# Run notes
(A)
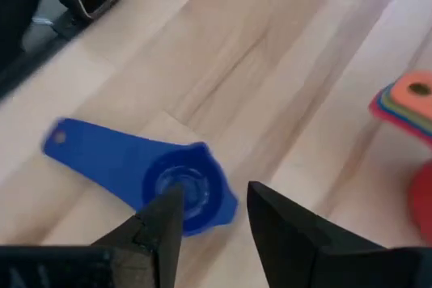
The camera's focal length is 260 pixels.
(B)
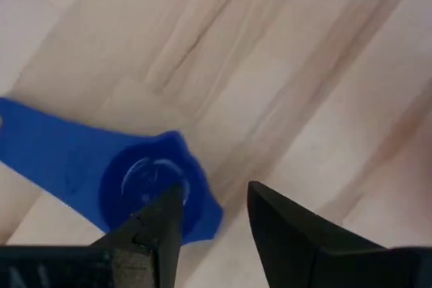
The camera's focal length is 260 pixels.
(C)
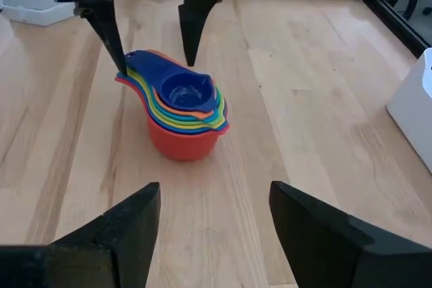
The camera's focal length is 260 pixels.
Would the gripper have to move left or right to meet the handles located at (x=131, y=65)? left
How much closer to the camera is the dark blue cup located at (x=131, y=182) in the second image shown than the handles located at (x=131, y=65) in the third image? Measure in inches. 5.8
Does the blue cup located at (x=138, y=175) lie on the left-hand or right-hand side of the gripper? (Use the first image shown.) left
